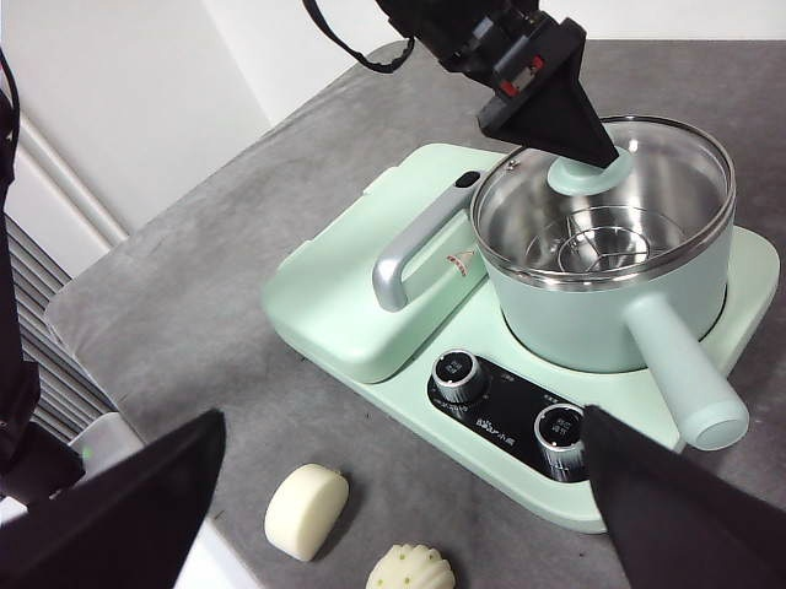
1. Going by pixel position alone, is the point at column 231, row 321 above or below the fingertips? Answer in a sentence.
In the picture, the point at column 231, row 321 is above the fingertips.
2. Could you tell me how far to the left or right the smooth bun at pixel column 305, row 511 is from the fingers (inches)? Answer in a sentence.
The off-center distance of the smooth bun at pixel column 305, row 511 from the gripper centerline is 2.7in left.
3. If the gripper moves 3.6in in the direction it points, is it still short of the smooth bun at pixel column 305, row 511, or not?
yes
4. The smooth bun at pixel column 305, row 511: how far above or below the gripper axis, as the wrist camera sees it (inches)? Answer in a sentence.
In the wrist camera image, the vertical offset of the smooth bun at pixel column 305, row 511 from the gripper's pointing line is 8.3in down.
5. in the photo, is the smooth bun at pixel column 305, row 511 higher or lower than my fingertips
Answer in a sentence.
In the photo, the smooth bun at pixel column 305, row 511 appears lower than the fingertips.
